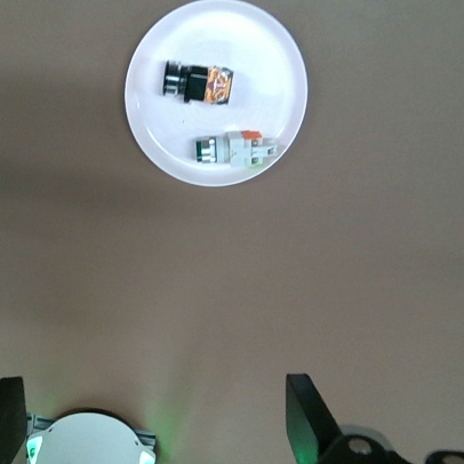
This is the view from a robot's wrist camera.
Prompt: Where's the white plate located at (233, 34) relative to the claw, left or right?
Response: Right

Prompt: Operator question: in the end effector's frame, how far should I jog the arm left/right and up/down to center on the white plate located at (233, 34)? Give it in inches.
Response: 2.4in right, 8.3in up

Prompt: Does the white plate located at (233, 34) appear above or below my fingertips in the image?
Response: Above

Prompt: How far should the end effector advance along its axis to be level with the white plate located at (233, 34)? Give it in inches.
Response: 11.6in

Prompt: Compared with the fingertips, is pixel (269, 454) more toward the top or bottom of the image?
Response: Bottom

